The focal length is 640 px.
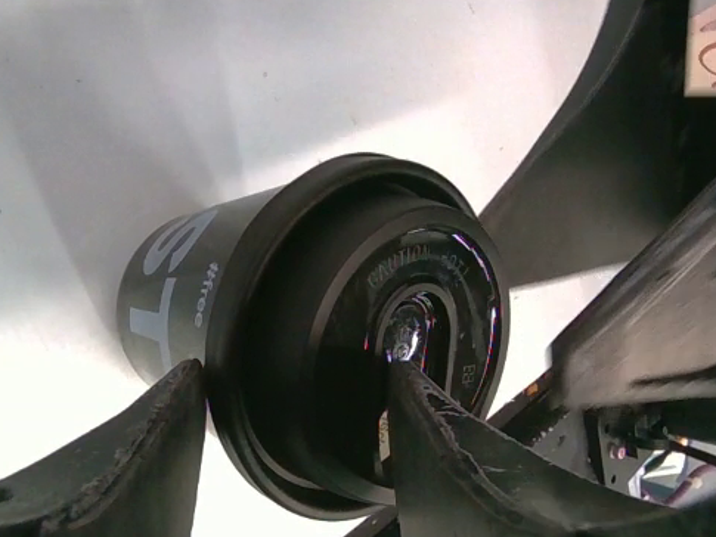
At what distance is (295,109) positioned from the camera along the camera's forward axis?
0.255 meters

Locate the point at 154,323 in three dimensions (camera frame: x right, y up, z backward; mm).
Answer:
(-58, -16, -174)

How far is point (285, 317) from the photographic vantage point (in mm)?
127

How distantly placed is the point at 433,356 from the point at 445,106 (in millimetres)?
192

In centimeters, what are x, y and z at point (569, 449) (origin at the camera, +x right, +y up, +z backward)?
(13.3, -11.6, -41.1)

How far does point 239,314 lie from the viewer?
12.6cm

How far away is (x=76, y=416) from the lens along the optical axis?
198 millimetres

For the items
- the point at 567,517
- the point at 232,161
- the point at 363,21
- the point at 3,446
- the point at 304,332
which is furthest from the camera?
the point at 363,21

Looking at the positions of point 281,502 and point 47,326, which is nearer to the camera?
point 281,502

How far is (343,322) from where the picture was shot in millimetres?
131

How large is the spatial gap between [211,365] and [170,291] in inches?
1.75

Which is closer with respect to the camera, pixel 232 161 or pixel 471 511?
pixel 471 511

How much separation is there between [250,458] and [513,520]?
0.081m

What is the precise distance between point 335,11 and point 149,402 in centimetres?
20.5

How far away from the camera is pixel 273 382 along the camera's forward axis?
12.6 cm

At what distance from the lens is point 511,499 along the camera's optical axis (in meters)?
0.072

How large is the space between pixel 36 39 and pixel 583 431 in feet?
1.256

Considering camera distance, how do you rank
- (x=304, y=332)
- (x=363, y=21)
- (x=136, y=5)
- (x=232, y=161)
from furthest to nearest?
(x=363, y=21)
(x=232, y=161)
(x=136, y=5)
(x=304, y=332)

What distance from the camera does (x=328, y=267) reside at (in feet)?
0.420

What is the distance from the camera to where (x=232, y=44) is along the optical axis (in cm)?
23.4

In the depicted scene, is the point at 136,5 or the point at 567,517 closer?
the point at 567,517

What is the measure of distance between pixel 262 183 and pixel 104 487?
0.181 meters

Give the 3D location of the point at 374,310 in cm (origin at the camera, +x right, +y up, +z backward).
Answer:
(0.3, -0.9, -13.6)
